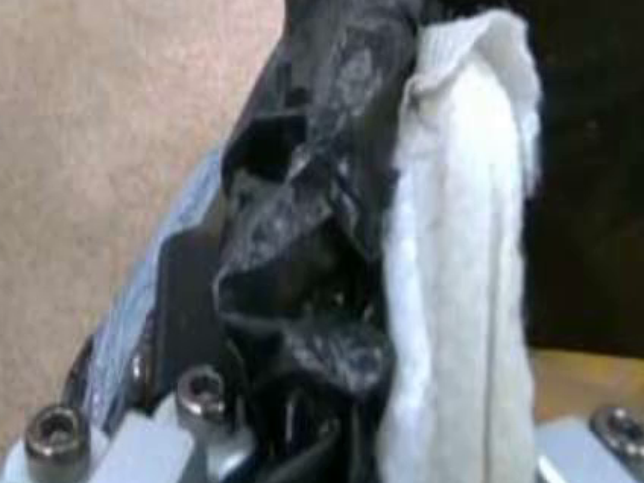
Checking: how far is the spot at pixel (35,157) from my camera right now? (Unit: cm) A rough figure will do. Number only. 69
camera to the spot at pixel (35,120) distance pls
(Unit: cm) A rough figure will do. Number only. 71
Work out whether the spot at pixel (181,85) or the spot at pixel (117,216) is the more distant one. spot at pixel (181,85)
Depth reading at the spot at pixel (110,239)? (Unit: cm) A rough figure will do. Number only. 68
Guess how far the spot at pixel (81,94) is from the lens. (Unit: cm) A rough figure will do. Number only. 76
distance from camera to the spot at pixel (196,69)? (Unit: cm) A rough figure will do. Number only. 86
